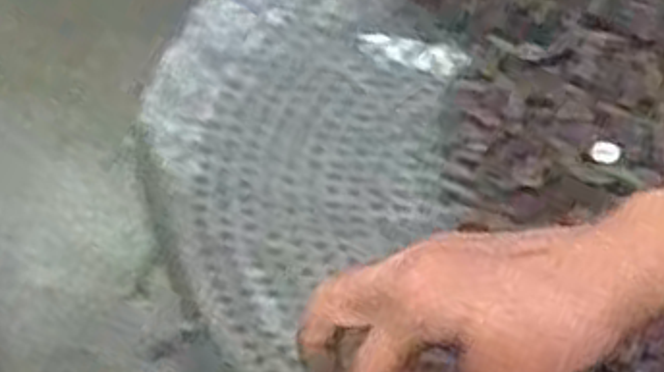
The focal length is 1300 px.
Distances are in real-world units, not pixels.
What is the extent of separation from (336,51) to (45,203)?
198 millimetres

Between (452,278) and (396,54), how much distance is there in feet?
1.044

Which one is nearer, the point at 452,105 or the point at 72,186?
the point at 72,186

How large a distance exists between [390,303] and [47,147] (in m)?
0.281

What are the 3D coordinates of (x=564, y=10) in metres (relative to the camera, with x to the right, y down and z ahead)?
(0.136, -0.103, 0.762)

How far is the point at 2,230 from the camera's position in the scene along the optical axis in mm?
665

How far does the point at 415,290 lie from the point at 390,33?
0.327 metres

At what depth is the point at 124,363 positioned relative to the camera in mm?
654

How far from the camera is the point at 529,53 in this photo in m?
0.757

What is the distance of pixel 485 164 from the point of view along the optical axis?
0.716 meters

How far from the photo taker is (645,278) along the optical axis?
450 millimetres

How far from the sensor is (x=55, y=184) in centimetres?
68.0

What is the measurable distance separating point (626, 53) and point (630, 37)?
12 millimetres

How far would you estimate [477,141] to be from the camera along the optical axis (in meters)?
0.733

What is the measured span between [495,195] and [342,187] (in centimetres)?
8.5

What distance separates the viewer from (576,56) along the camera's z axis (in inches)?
29.30

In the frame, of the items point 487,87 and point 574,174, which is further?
point 487,87

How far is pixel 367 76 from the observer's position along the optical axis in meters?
0.762

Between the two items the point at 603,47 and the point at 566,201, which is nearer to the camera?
the point at 566,201

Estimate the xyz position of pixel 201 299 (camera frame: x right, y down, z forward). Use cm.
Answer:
(-6.8, 5.9, 67.3)

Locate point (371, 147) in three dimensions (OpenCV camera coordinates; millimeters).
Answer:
(22, -22, 738)
